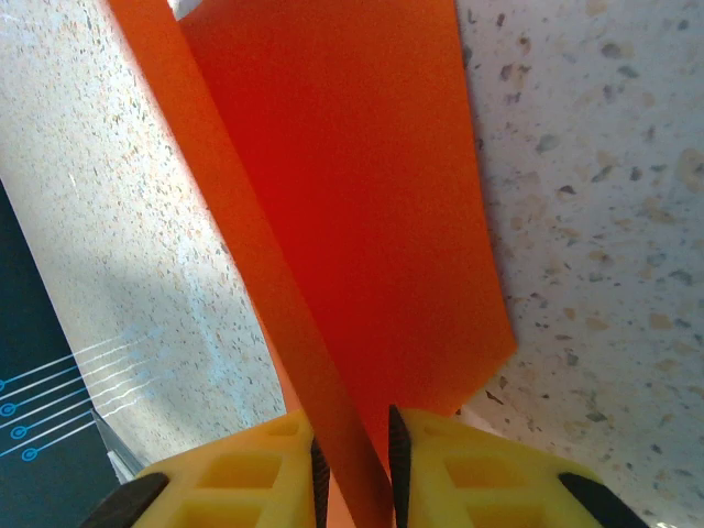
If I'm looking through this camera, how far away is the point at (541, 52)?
Around 2.6 inches
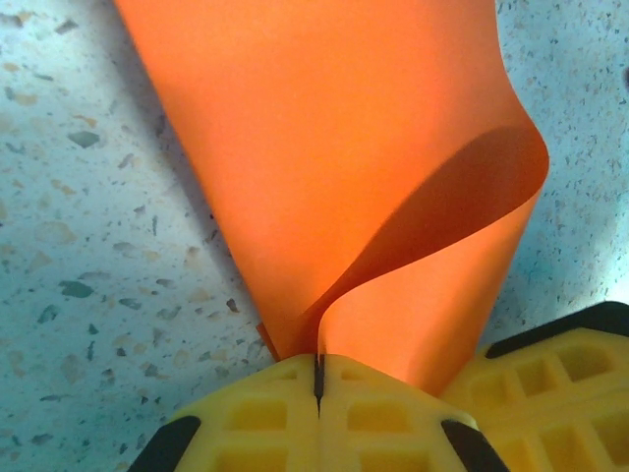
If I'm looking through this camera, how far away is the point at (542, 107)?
Around 4.9 inches
